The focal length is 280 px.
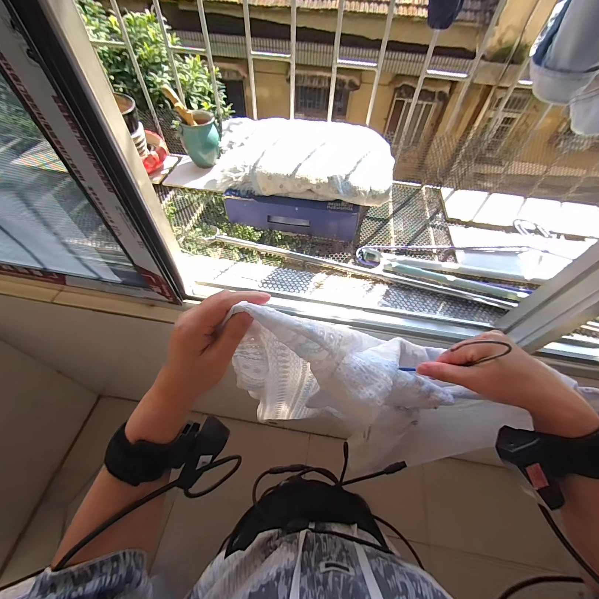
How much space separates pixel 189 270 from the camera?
2.116ft

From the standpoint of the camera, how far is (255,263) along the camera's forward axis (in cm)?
70.0

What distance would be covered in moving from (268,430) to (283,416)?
2.527ft

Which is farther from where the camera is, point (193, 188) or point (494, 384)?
point (193, 188)

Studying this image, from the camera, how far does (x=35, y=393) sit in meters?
0.990

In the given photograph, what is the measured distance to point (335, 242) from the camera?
761 mm

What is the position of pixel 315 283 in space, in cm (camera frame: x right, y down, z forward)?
(3.6, -3.7, 64.6)

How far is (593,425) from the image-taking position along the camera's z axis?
0.791ft

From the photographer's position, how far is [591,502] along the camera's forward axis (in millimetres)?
248

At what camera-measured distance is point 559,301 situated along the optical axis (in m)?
0.434

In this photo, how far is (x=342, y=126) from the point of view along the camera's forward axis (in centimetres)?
76.5

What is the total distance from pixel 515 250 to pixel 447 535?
100.7 cm

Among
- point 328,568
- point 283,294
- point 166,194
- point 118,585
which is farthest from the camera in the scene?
point 166,194

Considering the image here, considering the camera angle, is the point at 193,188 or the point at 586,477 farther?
the point at 193,188

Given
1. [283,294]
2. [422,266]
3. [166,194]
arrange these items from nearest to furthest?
[283,294] < [422,266] < [166,194]

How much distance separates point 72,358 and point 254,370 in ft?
3.735

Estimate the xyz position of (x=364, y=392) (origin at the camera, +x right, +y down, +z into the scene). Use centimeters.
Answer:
(6.5, 9.3, 27.9)

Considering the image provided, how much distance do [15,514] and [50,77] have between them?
134.6 centimetres

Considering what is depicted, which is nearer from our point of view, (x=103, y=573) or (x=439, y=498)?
(x=103, y=573)

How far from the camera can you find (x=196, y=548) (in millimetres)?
981

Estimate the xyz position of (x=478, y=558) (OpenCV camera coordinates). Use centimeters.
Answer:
(58.8, 84.9, 91.6)

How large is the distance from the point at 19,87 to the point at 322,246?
1.938 ft

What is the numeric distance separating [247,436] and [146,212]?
41.37 inches
